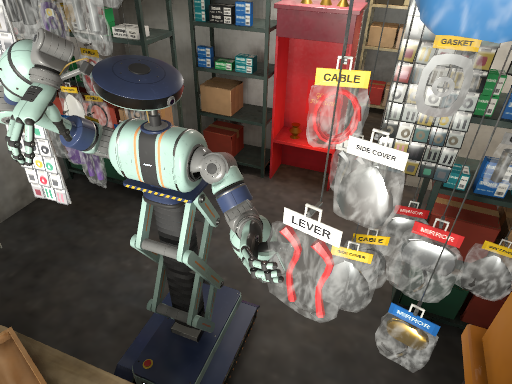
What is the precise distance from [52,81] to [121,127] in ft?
1.406

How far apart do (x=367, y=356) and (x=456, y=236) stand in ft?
4.604

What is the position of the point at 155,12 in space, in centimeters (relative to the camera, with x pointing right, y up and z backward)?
(-92.1, 164.4, -336.7)

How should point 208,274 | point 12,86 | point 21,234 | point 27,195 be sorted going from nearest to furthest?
point 12,86, point 208,274, point 21,234, point 27,195

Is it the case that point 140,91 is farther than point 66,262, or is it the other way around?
point 66,262

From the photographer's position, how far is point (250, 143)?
12.329 ft

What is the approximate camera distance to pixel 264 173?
135.06 inches

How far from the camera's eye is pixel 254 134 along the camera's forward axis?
12.082 ft

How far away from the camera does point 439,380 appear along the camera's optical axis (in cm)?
190.0

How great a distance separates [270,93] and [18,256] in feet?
7.841

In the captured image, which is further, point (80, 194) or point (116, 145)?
point (80, 194)

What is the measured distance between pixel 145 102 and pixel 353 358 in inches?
67.36

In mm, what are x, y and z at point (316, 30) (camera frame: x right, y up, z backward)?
(426, 1138, -2589)

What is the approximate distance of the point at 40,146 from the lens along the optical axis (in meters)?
1.391

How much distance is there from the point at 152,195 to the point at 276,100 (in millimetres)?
1934

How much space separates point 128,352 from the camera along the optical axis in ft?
6.077

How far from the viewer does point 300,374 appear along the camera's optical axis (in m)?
1.912

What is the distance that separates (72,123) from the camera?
117.8 cm

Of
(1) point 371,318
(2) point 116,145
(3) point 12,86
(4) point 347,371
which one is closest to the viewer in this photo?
(3) point 12,86

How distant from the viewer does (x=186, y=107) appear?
3807 mm

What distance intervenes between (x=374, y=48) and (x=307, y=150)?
180.8 cm

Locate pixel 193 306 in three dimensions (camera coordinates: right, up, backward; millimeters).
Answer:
(-273, -500, -1605)

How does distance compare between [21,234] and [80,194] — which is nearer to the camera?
[21,234]
